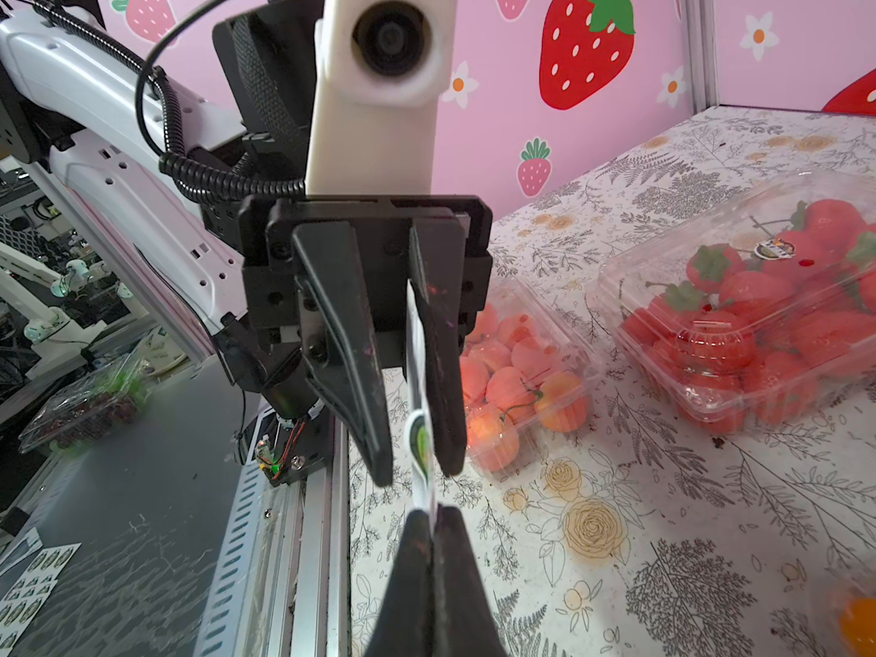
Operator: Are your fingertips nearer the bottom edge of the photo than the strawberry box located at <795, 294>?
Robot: Yes.
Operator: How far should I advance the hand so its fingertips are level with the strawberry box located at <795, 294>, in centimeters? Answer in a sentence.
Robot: The remaining forward travel before the fingers are even with the strawberry box located at <795, 294> is 18.3 centimeters.
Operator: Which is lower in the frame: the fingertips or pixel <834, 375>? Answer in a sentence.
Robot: In the frame, the fingertips appear lower than pixel <834, 375>.
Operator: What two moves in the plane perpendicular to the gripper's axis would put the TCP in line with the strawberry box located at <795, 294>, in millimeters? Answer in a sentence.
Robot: Aligning the claw with the strawberry box located at <795, 294> in the gripper frame takes 240 millimeters right and 27 millimeters down.
